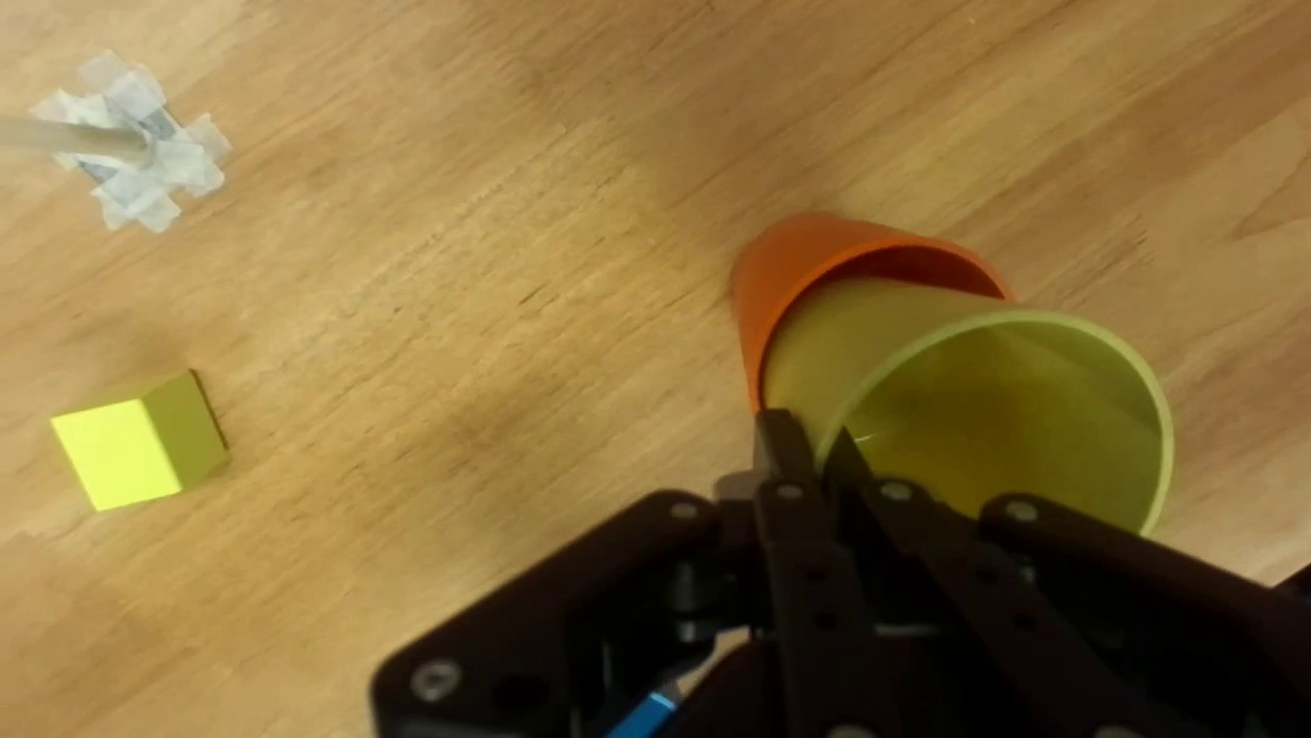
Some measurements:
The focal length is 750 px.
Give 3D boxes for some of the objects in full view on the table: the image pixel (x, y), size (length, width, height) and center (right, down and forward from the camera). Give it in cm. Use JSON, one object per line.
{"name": "yellow cube", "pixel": [157, 438], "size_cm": [3.6, 3.5, 2.9], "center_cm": [-17.2, 2.1, 25.6]}

